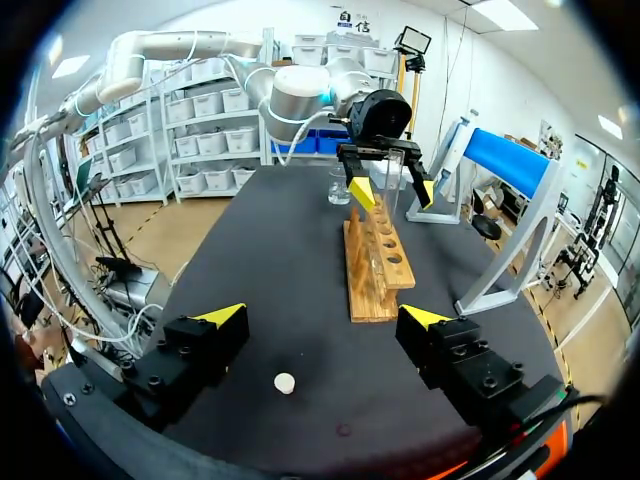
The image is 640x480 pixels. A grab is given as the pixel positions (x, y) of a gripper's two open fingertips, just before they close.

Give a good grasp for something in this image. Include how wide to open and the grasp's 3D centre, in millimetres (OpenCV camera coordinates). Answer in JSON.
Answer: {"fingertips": [[269, 392], [303, 379]], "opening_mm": 43, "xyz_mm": [-42, 170, 187]}

